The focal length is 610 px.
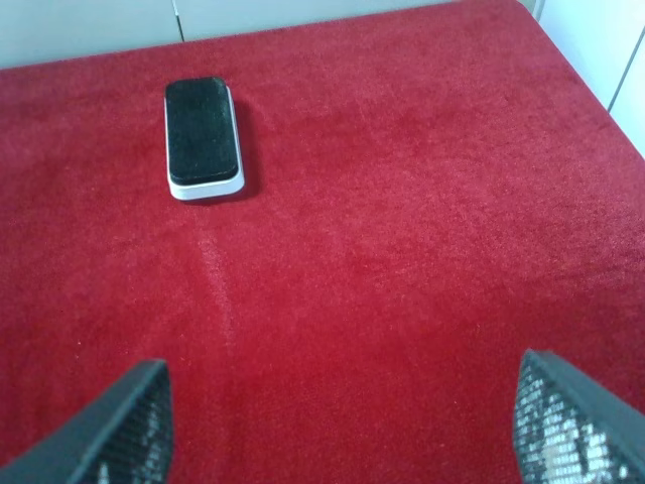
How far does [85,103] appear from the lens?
581 mm

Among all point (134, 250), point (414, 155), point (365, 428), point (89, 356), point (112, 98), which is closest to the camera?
point (365, 428)

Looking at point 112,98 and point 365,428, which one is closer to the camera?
point 365,428

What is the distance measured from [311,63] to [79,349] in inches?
13.87

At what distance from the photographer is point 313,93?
585mm

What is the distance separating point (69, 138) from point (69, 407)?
25.8cm

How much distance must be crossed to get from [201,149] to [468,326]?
252mm

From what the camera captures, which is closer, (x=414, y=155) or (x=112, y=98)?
(x=414, y=155)

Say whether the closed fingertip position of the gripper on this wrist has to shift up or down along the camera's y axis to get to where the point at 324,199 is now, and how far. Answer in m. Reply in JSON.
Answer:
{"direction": "up", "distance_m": 0.066}

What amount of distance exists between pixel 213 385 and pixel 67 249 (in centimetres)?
16.9

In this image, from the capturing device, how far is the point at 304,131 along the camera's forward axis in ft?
1.815

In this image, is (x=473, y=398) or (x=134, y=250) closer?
(x=473, y=398)

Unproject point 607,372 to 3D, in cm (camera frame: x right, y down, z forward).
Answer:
(18.5, 8.5, 40.7)

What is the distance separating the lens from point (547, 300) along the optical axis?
0.441 m

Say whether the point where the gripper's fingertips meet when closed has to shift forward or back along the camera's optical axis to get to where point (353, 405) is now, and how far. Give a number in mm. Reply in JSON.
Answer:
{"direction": "forward", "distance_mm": 276}

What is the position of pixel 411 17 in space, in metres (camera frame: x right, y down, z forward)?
(0.093, -0.239, 0.659)

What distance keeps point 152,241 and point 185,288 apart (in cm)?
5.5

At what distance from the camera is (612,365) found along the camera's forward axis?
0.410 metres

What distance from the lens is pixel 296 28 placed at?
0.650 m

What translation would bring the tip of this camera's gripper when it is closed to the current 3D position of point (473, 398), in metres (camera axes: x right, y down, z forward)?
(0.093, 0.071, 0.277)

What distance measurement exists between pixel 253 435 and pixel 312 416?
3.9 centimetres

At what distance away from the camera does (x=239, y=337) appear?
0.428 meters

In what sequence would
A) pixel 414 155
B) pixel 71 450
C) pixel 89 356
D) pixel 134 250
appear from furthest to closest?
1. pixel 414 155
2. pixel 134 250
3. pixel 89 356
4. pixel 71 450

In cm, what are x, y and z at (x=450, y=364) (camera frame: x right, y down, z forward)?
(8.4, 8.2, 41.2)

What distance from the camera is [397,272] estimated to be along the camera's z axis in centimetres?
45.8

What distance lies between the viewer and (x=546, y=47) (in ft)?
2.050

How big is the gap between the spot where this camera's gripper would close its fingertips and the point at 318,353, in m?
0.302
